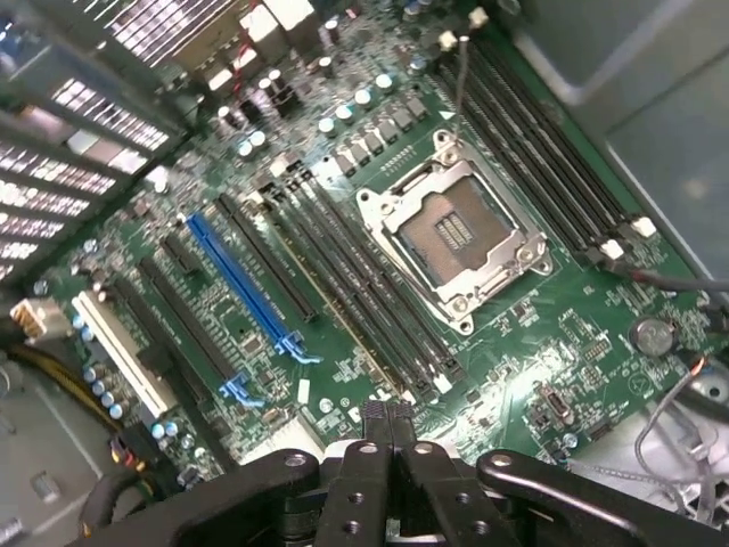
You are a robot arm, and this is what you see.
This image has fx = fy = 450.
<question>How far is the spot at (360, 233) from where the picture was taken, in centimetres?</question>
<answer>26.4 centimetres</answer>
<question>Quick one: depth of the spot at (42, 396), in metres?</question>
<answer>0.252 metres</answer>
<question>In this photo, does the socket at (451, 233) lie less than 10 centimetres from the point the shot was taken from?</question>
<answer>no</answer>
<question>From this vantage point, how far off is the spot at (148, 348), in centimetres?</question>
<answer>25.3 centimetres</answer>
